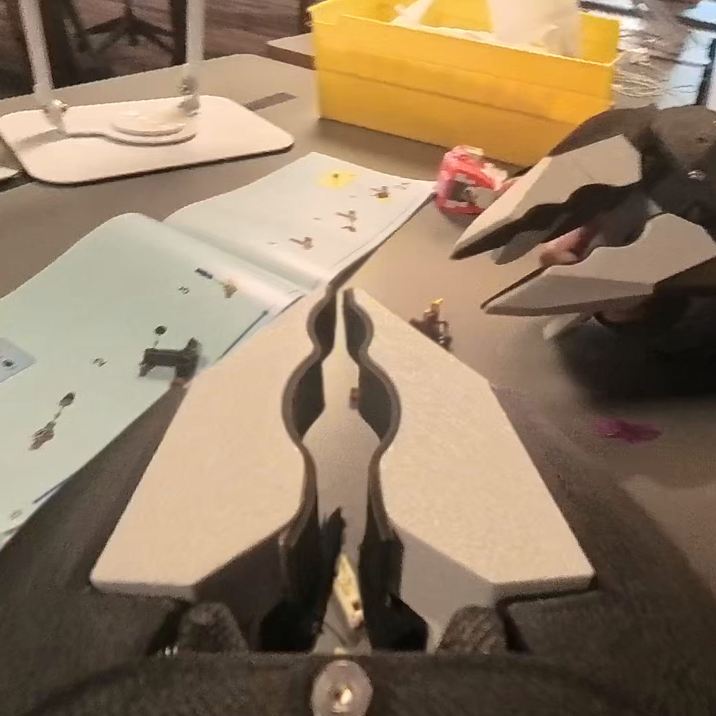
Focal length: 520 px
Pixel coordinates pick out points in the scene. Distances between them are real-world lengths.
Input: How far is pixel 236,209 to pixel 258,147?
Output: Close to 12 cm.
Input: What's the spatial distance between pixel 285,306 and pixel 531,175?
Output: The distance is about 13 cm.
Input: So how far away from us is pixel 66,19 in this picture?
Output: It's roughly 250 cm from the lens.
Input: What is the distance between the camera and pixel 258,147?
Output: I'd say 46 cm.
